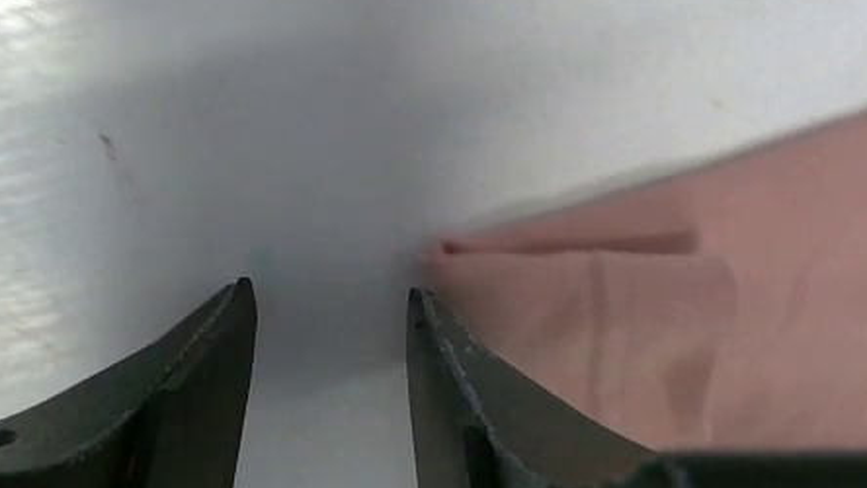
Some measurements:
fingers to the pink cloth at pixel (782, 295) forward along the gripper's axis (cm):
2.3
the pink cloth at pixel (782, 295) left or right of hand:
right
